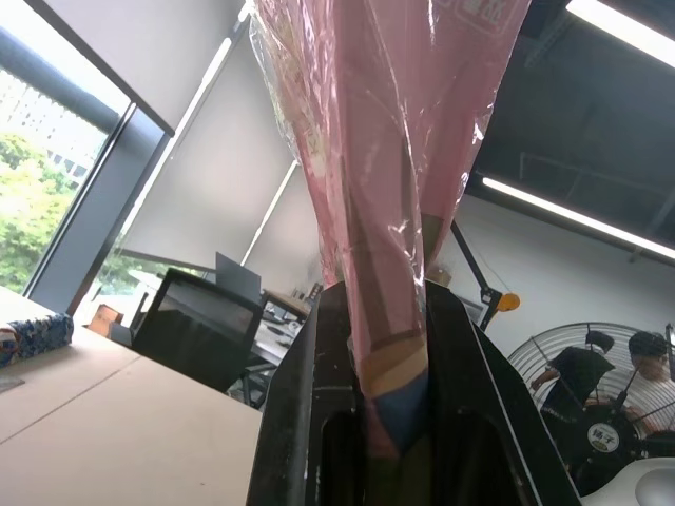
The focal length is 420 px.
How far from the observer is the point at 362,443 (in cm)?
6.3

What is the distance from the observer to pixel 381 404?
0.061 m

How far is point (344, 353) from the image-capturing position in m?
0.065

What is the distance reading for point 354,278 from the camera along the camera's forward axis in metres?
0.061

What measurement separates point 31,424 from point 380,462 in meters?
0.526

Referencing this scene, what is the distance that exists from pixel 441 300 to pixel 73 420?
21.63 inches

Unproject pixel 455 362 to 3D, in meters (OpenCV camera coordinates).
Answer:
(0.018, 0.016, 0.063)

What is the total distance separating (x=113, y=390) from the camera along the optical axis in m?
0.581

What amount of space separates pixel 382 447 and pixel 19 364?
0.640 meters

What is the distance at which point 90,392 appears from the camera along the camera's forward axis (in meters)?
0.546

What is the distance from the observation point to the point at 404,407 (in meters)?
0.061

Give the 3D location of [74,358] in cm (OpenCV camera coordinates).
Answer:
(-39.0, 15.4, 60.9)

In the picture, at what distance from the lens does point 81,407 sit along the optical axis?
1.667ft

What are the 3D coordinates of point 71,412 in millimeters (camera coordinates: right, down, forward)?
(-317, 188, 487)

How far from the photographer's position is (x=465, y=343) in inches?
2.65
